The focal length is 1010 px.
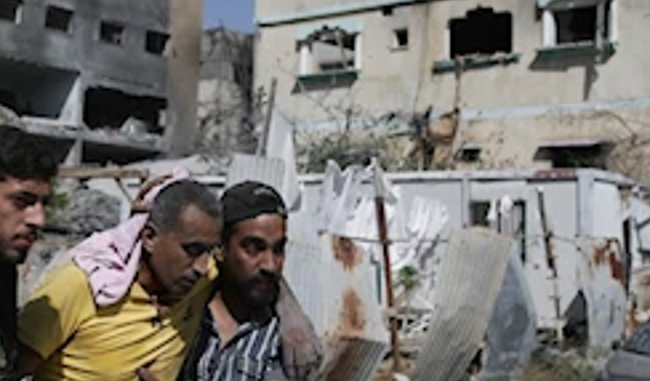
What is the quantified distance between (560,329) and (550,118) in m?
11.1

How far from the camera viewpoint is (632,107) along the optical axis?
24.1 metres

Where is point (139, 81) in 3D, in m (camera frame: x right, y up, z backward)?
(-7.94, 4.68, -42.49)

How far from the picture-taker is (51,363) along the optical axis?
8.36 feet

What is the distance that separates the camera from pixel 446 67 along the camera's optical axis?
27.3 m

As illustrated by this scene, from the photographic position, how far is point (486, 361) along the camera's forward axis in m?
12.8

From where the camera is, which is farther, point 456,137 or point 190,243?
point 456,137

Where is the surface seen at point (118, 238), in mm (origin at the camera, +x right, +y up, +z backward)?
(-556, -128, -2688)

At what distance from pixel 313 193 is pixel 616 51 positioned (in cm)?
1111

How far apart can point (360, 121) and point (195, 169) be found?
26.8 ft

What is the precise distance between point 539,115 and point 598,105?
149 centimetres

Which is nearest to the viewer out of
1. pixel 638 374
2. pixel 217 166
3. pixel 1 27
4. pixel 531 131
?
pixel 638 374

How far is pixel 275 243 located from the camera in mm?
2806

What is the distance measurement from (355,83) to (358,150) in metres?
2.87

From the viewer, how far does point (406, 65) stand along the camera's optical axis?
28.0 meters

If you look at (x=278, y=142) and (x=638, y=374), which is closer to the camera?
(x=638, y=374)

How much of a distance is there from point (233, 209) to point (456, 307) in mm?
9183

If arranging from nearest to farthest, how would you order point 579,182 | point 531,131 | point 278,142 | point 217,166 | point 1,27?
point 278,142 < point 579,182 < point 217,166 < point 531,131 < point 1,27

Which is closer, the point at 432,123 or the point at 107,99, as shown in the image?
the point at 432,123

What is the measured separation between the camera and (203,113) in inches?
1837

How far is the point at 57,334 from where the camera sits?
2.51 metres

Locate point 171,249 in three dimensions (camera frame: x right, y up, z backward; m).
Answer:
(-0.40, -0.15, -2.61)

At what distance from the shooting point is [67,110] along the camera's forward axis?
39.8 m
